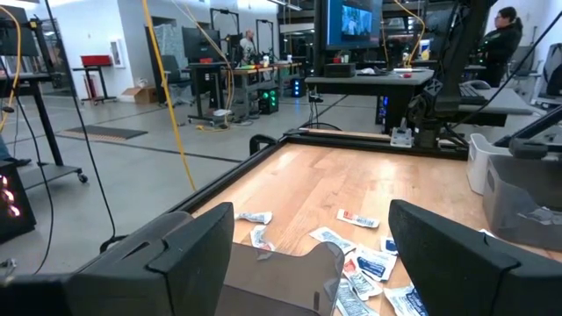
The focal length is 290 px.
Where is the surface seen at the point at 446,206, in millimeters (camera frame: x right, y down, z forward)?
(268, 75, 464)

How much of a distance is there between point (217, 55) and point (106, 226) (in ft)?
11.16

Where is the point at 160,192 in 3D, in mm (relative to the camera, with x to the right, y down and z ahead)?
(-1038, 266, 2388)

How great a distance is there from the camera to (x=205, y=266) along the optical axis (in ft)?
0.26

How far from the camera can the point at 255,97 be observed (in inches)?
192.47

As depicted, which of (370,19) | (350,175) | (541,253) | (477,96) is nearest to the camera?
(541,253)

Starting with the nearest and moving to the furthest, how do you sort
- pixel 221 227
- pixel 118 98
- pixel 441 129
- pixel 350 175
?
pixel 221 227 < pixel 350 175 < pixel 441 129 < pixel 118 98

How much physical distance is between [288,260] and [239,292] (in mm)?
74

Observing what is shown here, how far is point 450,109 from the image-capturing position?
632 mm

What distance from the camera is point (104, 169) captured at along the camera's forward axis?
289.3 centimetres

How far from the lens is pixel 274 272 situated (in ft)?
1.08

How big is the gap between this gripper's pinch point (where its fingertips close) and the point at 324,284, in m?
0.23

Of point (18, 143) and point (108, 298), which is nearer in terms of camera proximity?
point (108, 298)

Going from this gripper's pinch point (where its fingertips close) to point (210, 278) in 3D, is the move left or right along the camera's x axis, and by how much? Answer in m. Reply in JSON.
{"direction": "left", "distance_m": 0.031}

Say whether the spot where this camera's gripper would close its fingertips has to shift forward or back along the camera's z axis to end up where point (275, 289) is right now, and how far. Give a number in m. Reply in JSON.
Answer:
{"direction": "forward", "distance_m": 0.196}

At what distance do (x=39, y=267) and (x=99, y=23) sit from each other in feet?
16.56

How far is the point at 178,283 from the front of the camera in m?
0.06

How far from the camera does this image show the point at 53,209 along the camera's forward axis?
2.12 meters

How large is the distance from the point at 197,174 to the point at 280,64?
8.776 ft

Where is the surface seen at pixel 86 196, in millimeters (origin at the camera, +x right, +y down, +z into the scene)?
(-1664, 297, 2380)

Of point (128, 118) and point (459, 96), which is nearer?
point (459, 96)

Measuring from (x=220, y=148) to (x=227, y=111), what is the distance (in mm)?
1214

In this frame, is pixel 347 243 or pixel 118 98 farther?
pixel 118 98

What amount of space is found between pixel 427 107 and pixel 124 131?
451.6 centimetres

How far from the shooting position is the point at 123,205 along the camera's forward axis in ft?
7.19

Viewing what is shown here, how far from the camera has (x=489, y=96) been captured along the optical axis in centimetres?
99.6

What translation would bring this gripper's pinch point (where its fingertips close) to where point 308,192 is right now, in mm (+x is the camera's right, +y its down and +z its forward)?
(36, 39, 415)
